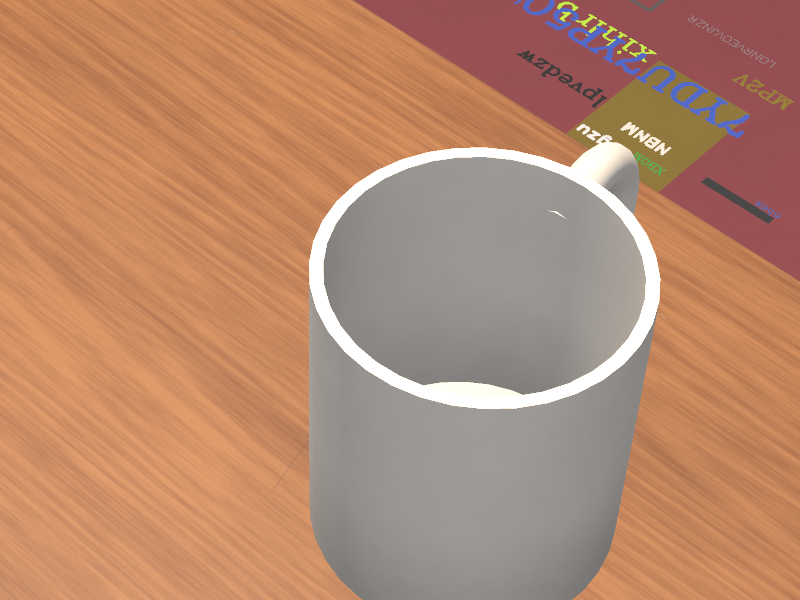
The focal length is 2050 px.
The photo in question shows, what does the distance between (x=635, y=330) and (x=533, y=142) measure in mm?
162

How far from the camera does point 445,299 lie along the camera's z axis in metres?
0.49

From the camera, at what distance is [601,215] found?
448mm

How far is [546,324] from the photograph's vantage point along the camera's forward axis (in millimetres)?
486

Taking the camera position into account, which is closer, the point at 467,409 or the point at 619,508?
the point at 467,409

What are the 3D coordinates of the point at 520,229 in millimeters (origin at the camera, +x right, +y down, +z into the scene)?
(27, -16, 467)

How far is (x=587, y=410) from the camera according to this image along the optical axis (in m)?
0.42

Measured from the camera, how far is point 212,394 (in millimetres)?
511

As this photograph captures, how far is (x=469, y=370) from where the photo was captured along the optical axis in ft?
1.67

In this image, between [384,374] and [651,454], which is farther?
[651,454]

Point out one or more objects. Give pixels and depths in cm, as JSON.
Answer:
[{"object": "mug", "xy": [478, 321], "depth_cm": 49.3}]

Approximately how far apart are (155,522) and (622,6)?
1.17 m

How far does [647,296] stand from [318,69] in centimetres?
19.2

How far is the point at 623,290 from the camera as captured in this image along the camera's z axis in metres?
0.45

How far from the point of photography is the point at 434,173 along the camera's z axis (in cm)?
45.4

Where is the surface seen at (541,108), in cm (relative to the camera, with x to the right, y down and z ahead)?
(10.5, -14.2, 151.6)

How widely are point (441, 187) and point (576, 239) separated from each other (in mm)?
33

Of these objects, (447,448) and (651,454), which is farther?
(651,454)
